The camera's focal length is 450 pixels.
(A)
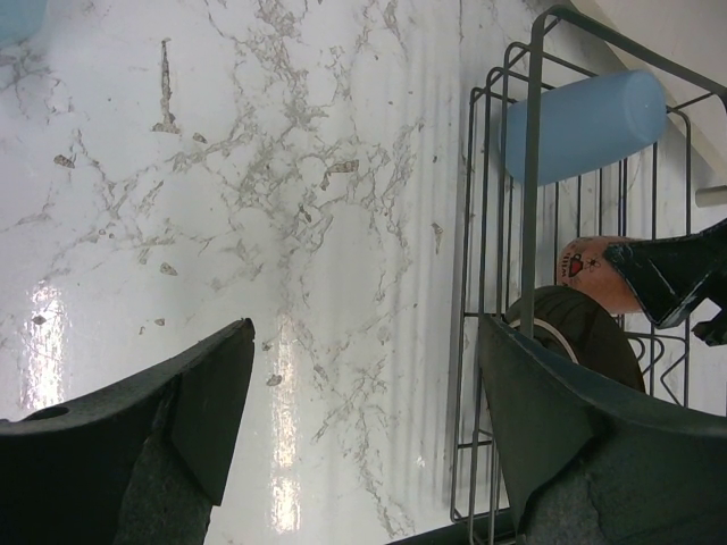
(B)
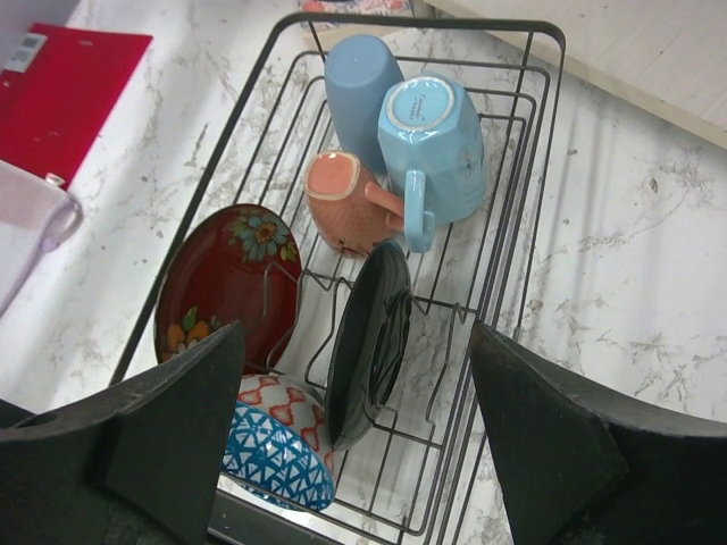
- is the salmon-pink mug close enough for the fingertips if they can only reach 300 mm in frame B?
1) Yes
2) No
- 1)
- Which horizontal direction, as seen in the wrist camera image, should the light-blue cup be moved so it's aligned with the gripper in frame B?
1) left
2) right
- 1)
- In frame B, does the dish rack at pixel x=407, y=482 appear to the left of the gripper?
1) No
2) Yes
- 1)
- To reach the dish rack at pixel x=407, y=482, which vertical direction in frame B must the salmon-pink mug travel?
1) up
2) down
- 2)
